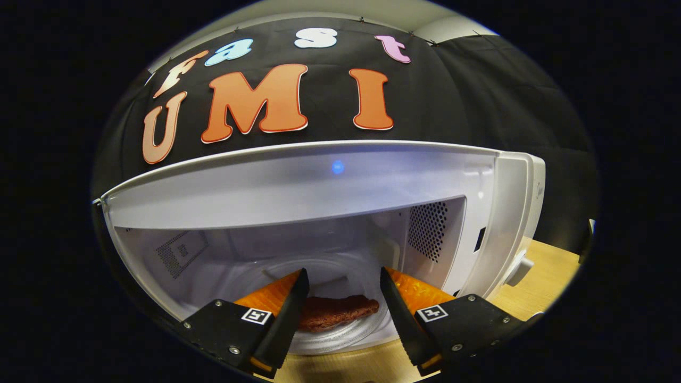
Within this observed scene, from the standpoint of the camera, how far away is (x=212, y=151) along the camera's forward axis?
1.244ft

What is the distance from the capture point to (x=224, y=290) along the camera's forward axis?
176 mm

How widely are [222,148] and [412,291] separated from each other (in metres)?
0.55

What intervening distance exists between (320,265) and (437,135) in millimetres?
684

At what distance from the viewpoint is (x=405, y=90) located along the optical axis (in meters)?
0.52

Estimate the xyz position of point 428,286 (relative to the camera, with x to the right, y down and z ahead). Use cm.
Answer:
(6.2, 7.5, 9.5)

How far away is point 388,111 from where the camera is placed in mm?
517

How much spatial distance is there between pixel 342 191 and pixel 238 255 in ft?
0.99

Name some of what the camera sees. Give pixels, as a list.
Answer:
- white microwave oven [505,213]
- glass turntable [341,338]

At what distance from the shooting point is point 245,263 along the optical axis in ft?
0.85

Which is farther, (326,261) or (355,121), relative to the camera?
(355,121)

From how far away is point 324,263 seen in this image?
0.27 meters

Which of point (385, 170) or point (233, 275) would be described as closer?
point (385, 170)

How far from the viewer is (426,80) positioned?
21.23 inches

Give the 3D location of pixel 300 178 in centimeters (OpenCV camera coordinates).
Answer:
(-1.5, -0.7, 6.0)

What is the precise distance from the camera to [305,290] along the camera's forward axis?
12.6 cm

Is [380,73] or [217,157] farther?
[380,73]

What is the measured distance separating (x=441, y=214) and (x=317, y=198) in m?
0.09
